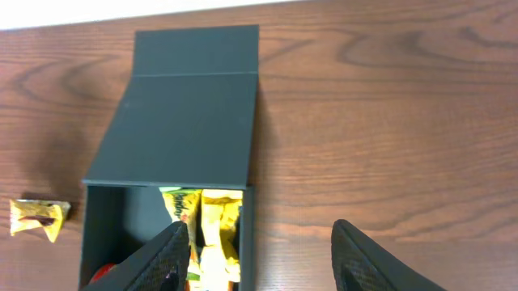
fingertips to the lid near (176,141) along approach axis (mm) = 236
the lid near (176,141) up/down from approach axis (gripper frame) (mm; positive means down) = 66
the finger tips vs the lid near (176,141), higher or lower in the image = lower
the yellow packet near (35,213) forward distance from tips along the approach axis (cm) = 23.4
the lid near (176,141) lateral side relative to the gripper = left
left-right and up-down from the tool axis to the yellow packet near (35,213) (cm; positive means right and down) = -33.0, 18.3
